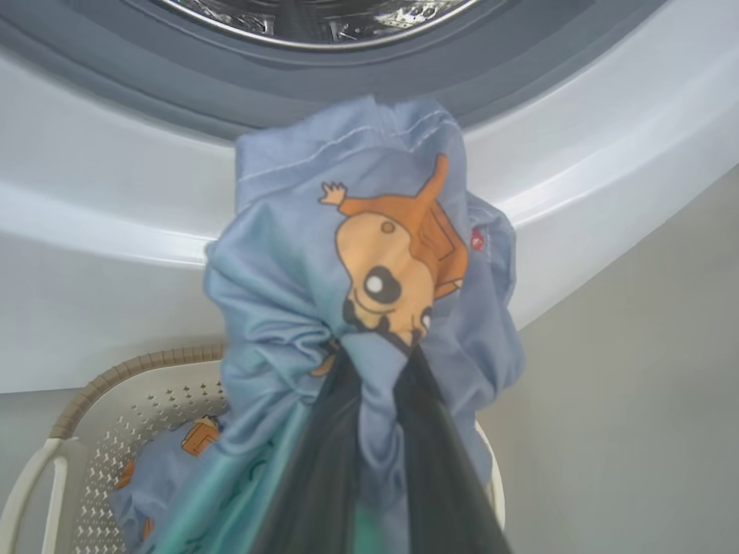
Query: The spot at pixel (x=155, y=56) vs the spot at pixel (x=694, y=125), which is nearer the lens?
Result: spot at pixel (x=155, y=56)
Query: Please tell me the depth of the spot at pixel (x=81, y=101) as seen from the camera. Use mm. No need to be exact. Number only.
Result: 150
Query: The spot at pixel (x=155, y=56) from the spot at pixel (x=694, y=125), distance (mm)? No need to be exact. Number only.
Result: 271
